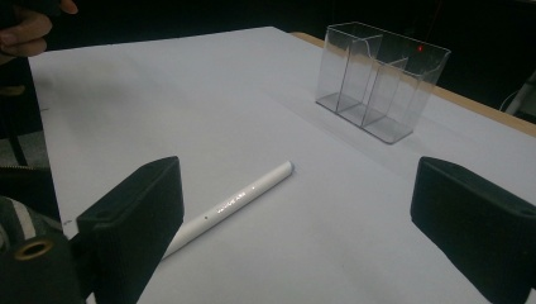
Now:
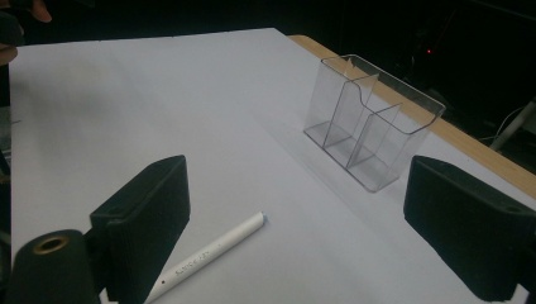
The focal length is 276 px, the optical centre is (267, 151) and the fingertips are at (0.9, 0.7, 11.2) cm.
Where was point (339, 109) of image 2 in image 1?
[346, 82]
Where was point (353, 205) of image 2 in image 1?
[373, 156]
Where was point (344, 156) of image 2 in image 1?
[357, 118]
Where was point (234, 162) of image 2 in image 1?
[254, 128]
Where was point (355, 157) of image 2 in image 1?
[368, 118]
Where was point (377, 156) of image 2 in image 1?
[388, 116]
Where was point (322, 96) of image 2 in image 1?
[328, 75]
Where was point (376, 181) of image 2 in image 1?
[391, 135]
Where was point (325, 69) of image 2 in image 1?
[332, 35]
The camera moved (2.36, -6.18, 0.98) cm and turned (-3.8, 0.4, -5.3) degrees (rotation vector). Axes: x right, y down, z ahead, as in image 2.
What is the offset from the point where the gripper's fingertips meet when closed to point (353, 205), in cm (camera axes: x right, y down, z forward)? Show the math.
Same point in image 1: (373, 156)
Lens distortion: small
Corrected for the turn = (373, 156) rotated by (3.8, -0.4, 5.3) degrees = (371, 147)
Shift in y = 147 - 205 = -58 px
Pixels from centre = 147 - 151 = -4 px
Depth = (focal length * move down - pixels from centre * move ahead) / shift = (276 * (-6.18) - (-4) * 0.98) / (-58) = (-1705.68 - (-3.92)) / (-58) = -1701.76 / (-58) = 29.3 cm
Right of the camera = (x - centre x) * depth / focal length = (353 - 267) * 29.3 / 276 = 9.1 cm
Down from the camera = (y - centre y) * depth / focal length = (205 - 151) * 29.3 / 276 = 5.7 cm
From the fingertips = (right, down, depth) - fingertips = (9.1, 5.7, 29.3) - (0.9, 0.7, 11.2) = (8.2, 5.0, 18.1) cm
Between the fingers? no
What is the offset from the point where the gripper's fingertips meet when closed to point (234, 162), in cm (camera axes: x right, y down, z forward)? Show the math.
Same point in image 1: (254, 128)
Lens distortion: small
Corrected for the turn = (254, 128) rotated by (3.8, -0.4, 5.3) degrees = (255, 108)
Shift in y = 108 - 162 = -54 px
Pixels from centre = 108 - 151 = -43 px
Depth = (focal length * move down - pixels from centre * move ahead) / shift = (276 * (-6.18) - (-43) * 0.98) / (-54) = (-1705.68 - (-42.14)) / (-54) = -1663.54 / (-54) = 30.8 cm
Right of the camera = (x - centre x) * depth / focal length = (234 - 267) * 30.8 / 276 = -3.7 cm
Down from the camera = (y - centre y) * depth / focal length = (162 - 151) * 30.8 / 276 = 1.2 cm
From the fingertips = (right, down, depth) - fingertips = (-3.7, 1.2, 30.8) - (0.9, 0.7, 11.2) = (-4.6, 0.5, 19.6) cm
Between the fingers? no
